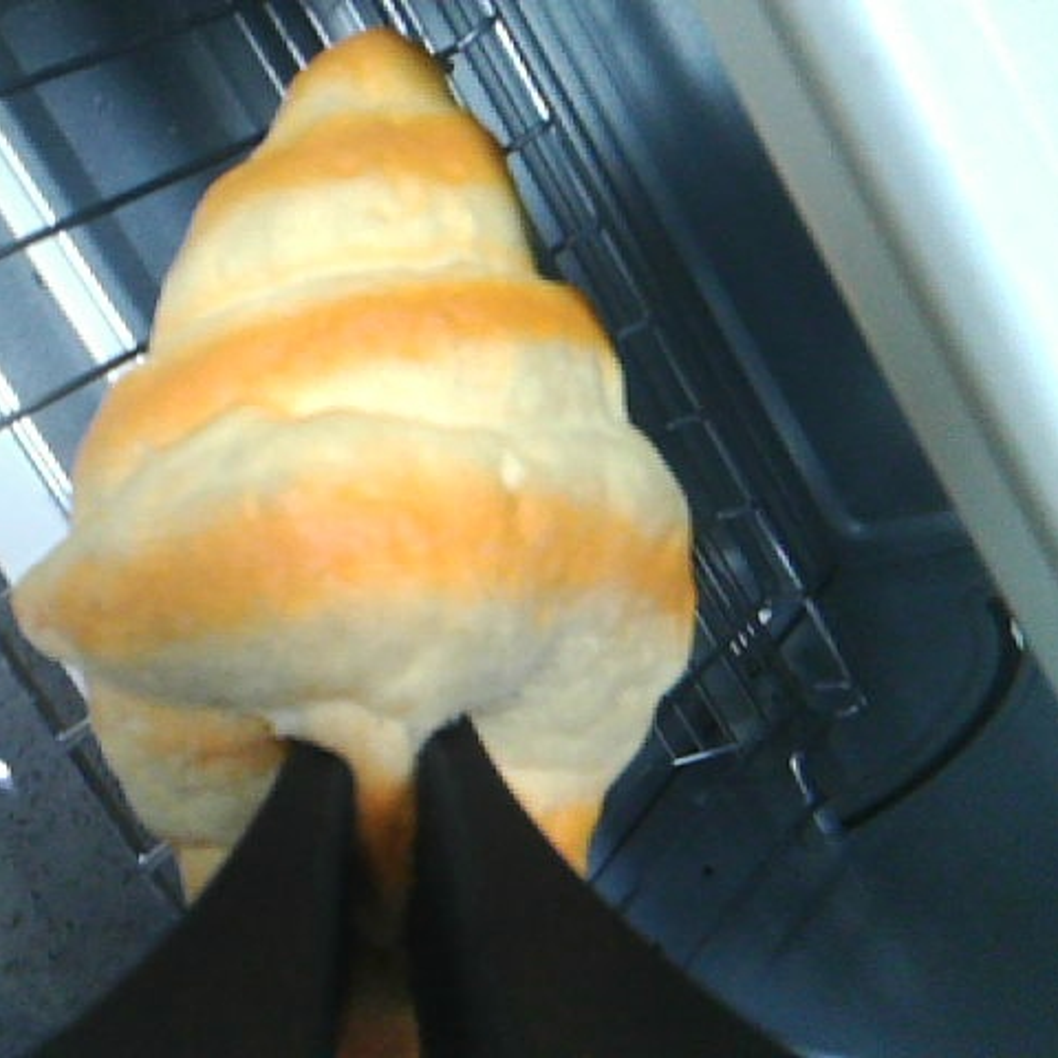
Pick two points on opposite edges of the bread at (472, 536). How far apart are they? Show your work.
Actual size ≈ 7.2 cm
Edges: (133, 372), (688, 641)
Apparent size = √((688 - 133)² + (641 - 372)²) = 617 px
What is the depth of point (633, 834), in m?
0.271
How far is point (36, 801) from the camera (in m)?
0.228
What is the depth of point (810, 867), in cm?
23.6
